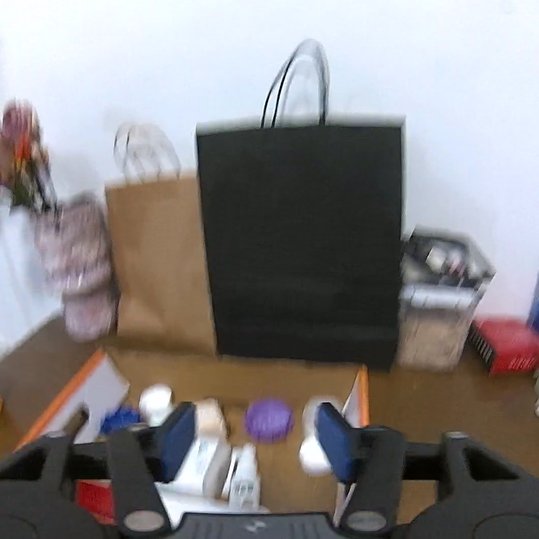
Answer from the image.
### Please tell me the depth of the labelled white bottle near <243, 499> as seen from the camera.
321 mm.

### Before I pick it up, is the purple cap near <269, 418> wider than 30 mm?
Yes.

### depth from camera for the red box near <505, 343>
452 mm.

